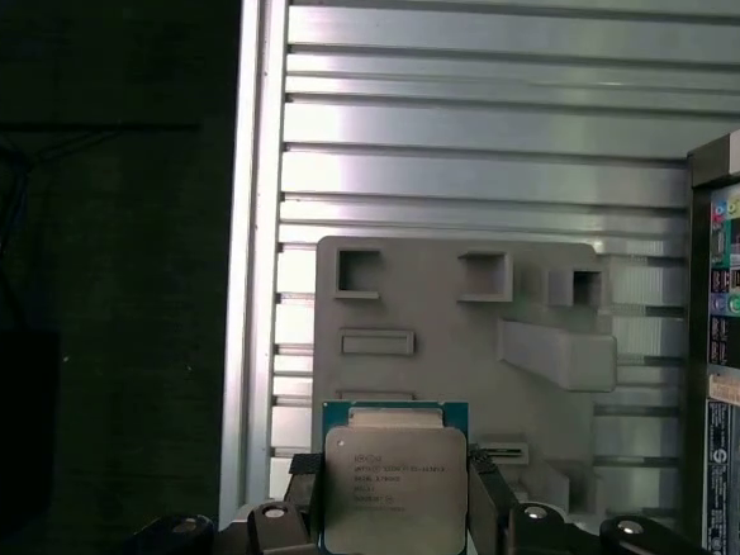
Which is nearest the camera out of the spot at [589, 428] and the spot at [152, 27]? the spot at [589, 428]
At what distance from the camera does the grey fixture block at pixel [455, 335] appear, in cm? around 39.0cm
distance from camera to the spot at [65, 153], in cm? around 117.8cm
depth of the computer case at pixel [734, 349]
Report lengths in cm. around 35.7cm
camera to the slatted aluminium bench at pixel [468, 94] distance pls
Report lengths in cm. around 40.2cm
what is distance of the cpu at pixel [394, 484] to the camera
Report lengths in cm. around 14.9cm
Taking depth into account, what's the distance between the computer case at pixel [734, 349] and the grey fixture block at pixel [455, 335], in cm? around 19.6cm
